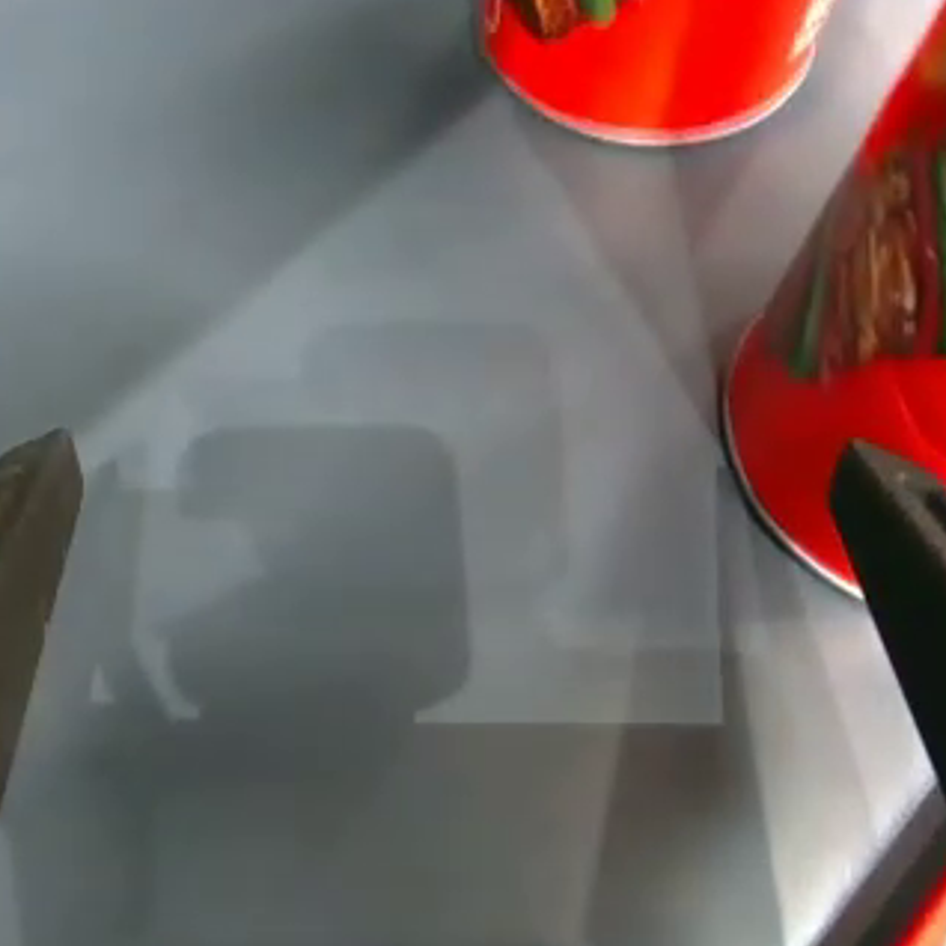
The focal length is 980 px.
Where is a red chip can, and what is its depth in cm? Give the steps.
Location: (650, 49)
Edge pixels: (486, 53), (810, 53)
Apparent size = 810 − 486 = 324 px
Real size ≈ 5.8 cm
Distance from the camera = focal length × real size / apparent size = 980 × 5.8 / 324 = 17.5 cm
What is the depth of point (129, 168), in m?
0.187
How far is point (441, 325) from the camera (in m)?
0.165
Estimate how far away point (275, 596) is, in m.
0.148
